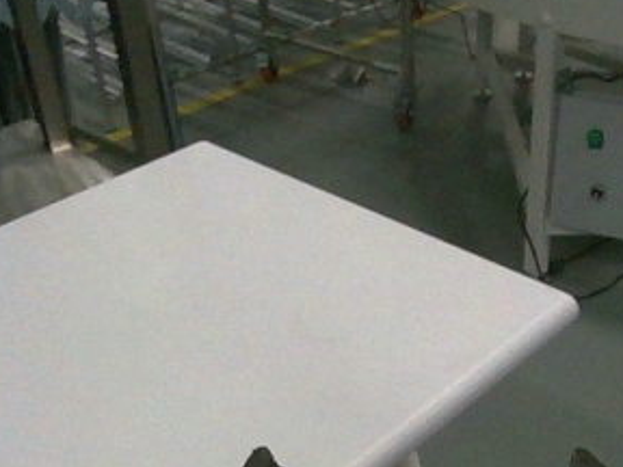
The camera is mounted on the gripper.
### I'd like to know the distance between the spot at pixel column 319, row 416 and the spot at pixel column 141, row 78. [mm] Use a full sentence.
In the real scene, the spot at pixel column 319, row 416 and the spot at pixel column 141, row 78 are separated by 813mm, point to point.

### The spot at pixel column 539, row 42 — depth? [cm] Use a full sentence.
From the lens, the spot at pixel column 539, row 42 is about 165cm away.

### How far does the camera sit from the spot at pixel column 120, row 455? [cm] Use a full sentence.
In this image, the depth of the spot at pixel column 120, row 455 is roughly 56cm.

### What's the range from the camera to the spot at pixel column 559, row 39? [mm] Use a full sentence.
Seen from the camera, the spot at pixel column 559, row 39 lies at a depth of 1636mm.

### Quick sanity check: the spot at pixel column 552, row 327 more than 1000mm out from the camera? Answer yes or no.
No.

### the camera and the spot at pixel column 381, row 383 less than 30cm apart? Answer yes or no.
No.

